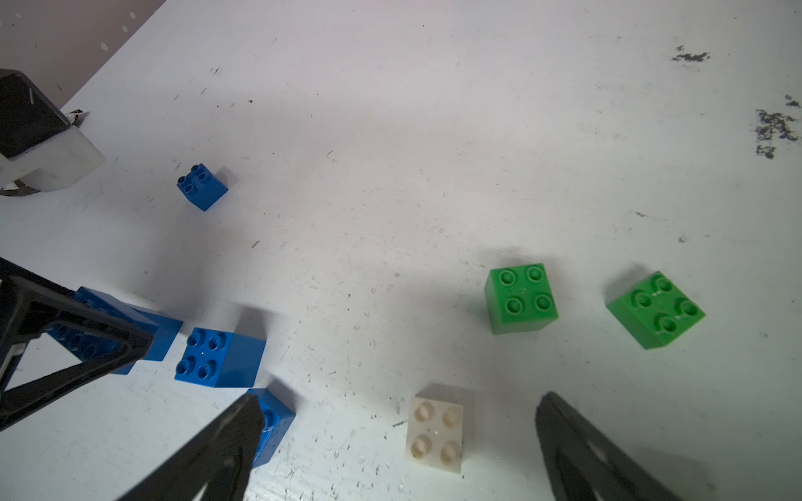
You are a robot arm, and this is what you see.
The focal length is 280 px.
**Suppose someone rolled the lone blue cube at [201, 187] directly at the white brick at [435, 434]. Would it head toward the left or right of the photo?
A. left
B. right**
B

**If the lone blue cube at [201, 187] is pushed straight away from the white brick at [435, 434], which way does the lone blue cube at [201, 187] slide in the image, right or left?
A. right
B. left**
B

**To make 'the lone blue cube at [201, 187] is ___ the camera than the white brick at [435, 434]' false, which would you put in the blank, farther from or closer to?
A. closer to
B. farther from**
A

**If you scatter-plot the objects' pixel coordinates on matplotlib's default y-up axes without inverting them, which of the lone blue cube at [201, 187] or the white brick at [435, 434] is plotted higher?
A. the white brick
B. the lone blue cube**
A

